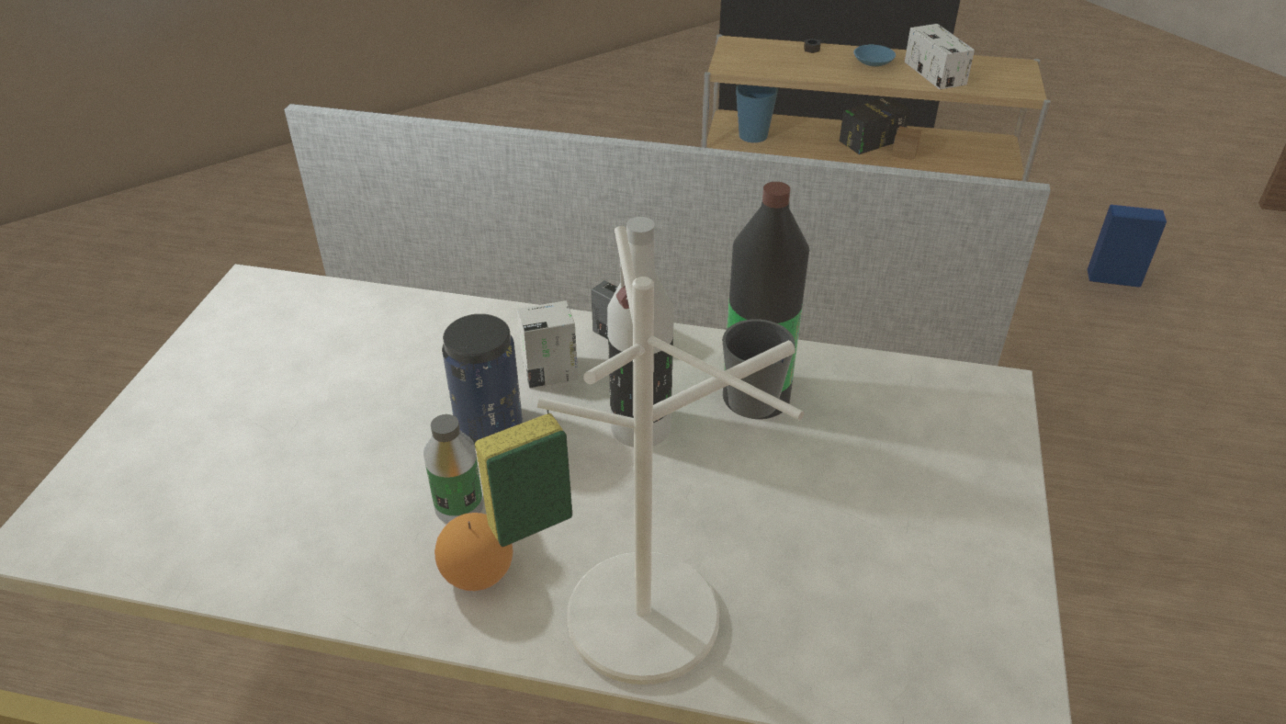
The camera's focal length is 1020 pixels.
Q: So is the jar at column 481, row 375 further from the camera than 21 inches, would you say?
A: yep
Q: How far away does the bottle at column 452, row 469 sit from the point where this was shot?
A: 43.4 inches
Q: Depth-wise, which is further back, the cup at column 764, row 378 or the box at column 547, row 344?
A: the box
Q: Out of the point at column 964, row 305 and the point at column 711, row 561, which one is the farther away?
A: the point at column 964, row 305
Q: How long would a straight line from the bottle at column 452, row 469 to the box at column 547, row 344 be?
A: 9.9 inches
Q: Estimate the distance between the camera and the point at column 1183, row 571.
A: 86.8 inches
